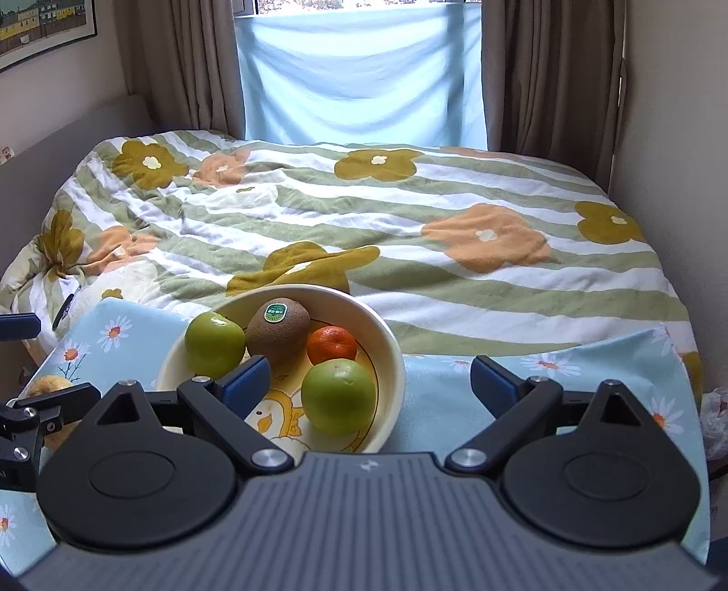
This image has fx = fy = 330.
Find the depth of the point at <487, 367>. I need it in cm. 11.6 centimetres.
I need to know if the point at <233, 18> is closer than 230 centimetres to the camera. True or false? True.
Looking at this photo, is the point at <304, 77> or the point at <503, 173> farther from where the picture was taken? The point at <304, 77>.
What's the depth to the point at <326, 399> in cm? 21.0 centimetres.
